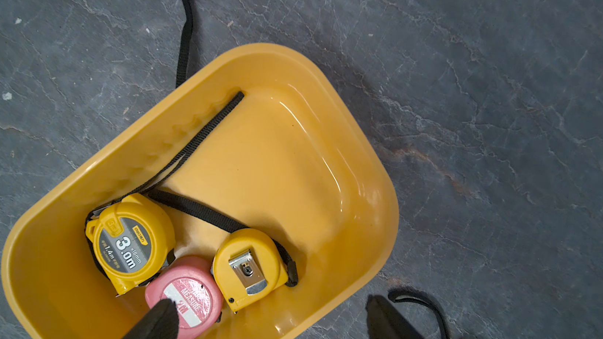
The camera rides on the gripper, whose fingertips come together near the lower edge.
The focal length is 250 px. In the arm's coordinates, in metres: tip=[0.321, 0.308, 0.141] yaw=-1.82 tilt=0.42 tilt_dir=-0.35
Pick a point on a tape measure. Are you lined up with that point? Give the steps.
Tape measure: at (131, 232)
Where the gripper would land: (265, 237)
Error right in the image ≈ -0.104 m
Error up in the image ≈ 0.007 m
Image right, in the arm's axes = (cos(yaw), sin(yaw)) = (cos(-1.82), sin(-1.82)) = (-0.247, -0.969)
Image up, in the arm's axes = (-sin(yaw), cos(yaw)) = (0.969, -0.247)
Move = error right × image right + error up × image up = -0.104 × (-0.247, -0.969) + 0.007 × (0.969, -0.247) = (0.032, 0.099) m
Goal = tip + move = (0.321, 0.308) + (0.032, 0.099) = (0.353, 0.407) m
Length of the move = √(0.032² + 0.099²) = 0.104 m
Lined up (within 0.02 m)? 0.104 ≥ 0.02, so no
